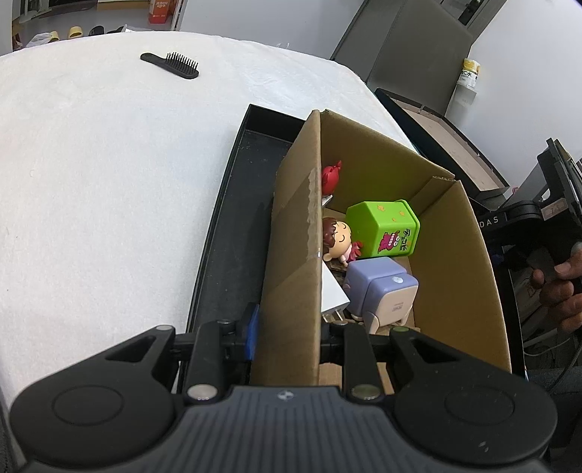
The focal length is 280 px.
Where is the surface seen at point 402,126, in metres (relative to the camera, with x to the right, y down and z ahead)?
(0.254, -0.252, 0.571)

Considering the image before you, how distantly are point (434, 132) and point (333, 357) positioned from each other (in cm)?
81.3

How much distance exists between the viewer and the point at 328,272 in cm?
20.6

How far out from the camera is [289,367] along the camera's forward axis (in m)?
0.104

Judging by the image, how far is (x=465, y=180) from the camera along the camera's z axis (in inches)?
18.88

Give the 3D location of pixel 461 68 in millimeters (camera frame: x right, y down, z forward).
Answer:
(627, -619, 747)

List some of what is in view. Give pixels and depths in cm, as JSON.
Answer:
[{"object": "green cube tin", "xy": [382, 228], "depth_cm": 21.8}, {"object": "red toy", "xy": [330, 175], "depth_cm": 21.9}, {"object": "white block", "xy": [332, 293], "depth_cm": 19.5}, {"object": "brown-haired doll", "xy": [337, 237], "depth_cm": 21.6}, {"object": "open cardboard box", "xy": [456, 256], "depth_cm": 21.7}, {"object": "black hairbrush", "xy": [171, 64], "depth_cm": 35.2}]

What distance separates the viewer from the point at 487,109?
0.734m

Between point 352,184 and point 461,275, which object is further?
point 352,184

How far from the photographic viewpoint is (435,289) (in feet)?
0.752

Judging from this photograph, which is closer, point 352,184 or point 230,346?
point 230,346

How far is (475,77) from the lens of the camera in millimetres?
720

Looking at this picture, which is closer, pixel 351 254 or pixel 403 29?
pixel 351 254

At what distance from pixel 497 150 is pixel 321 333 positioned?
0.992 m

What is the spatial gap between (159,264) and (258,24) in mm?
1526

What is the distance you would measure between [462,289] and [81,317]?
293mm

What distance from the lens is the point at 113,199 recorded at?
20.8 cm

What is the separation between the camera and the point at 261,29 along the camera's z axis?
121.0 cm
